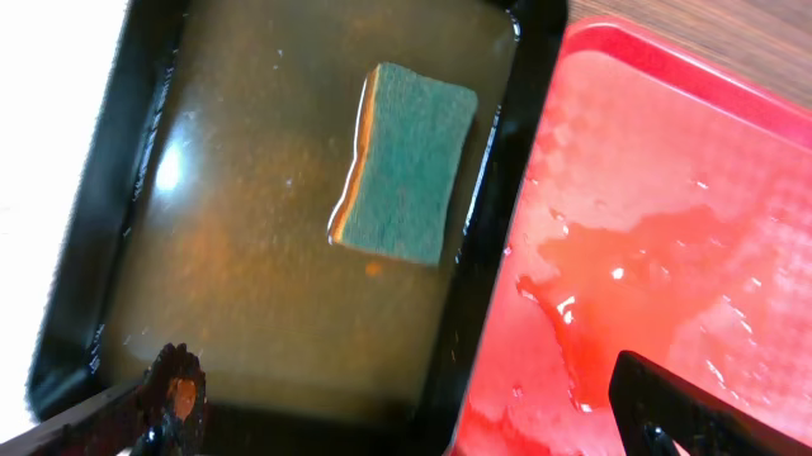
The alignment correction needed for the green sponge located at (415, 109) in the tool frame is 0 centimeters right and 4 centimeters up.
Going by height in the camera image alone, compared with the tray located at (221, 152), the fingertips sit lower.
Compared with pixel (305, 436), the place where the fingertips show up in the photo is higher.
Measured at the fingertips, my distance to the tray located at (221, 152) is 16 centimeters.
